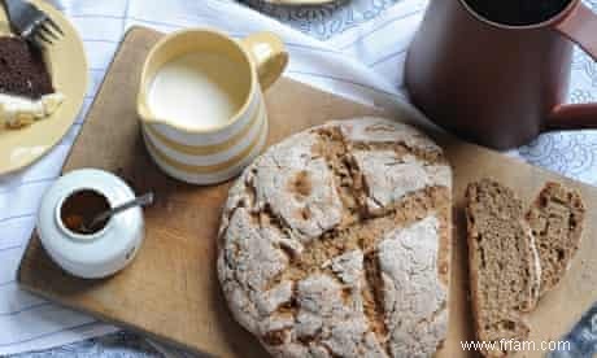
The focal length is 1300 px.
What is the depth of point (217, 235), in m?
1.021
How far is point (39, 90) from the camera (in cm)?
106.1
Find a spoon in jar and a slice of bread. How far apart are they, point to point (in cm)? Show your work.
Spoon in jar: pixel (116, 210), depth ≈ 97.0 cm
Slice of bread: pixel (556, 231), depth ≈ 102.6 cm
Difference across the image ≈ 34.0 cm
Depth difference = 102.6 - 97.0 = 5.6 cm
Straight-line distance = sqrt(difference across the image^2 + depth difference^2) = sqrt(34.0^2 + 5.6^2) = 34.5 cm
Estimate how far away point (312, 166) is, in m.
1.000
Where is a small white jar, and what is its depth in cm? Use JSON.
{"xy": [97, 243], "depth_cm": 97.0}
